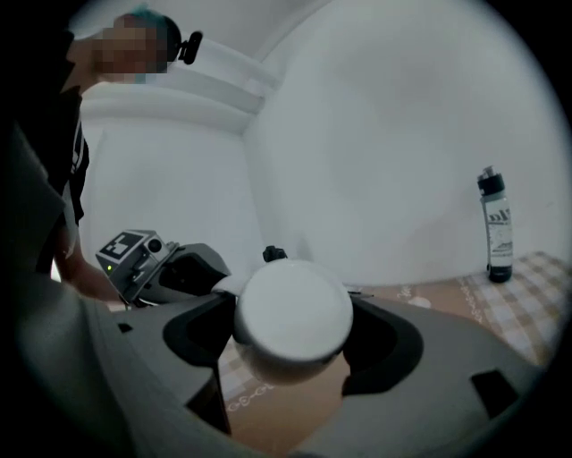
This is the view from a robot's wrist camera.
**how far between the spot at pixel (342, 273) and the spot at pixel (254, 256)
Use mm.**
I get 519 mm.

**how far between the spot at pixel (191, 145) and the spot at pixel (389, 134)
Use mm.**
I get 1016 mm.

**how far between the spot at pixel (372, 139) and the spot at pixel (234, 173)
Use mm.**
I get 785 mm.

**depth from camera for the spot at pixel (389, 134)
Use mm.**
Its depth is about 304 mm.

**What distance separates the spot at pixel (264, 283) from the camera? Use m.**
0.074 m, roughly.

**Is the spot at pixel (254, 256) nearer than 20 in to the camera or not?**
no

